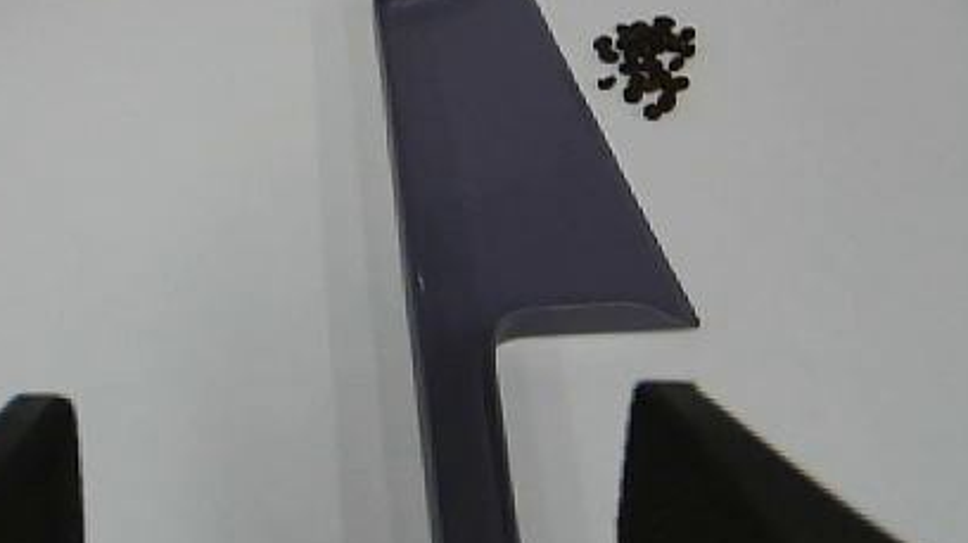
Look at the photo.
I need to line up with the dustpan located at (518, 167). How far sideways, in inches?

I'd say 3.2 in right.

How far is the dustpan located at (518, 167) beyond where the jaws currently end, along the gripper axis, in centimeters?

Close to 36.7 cm.

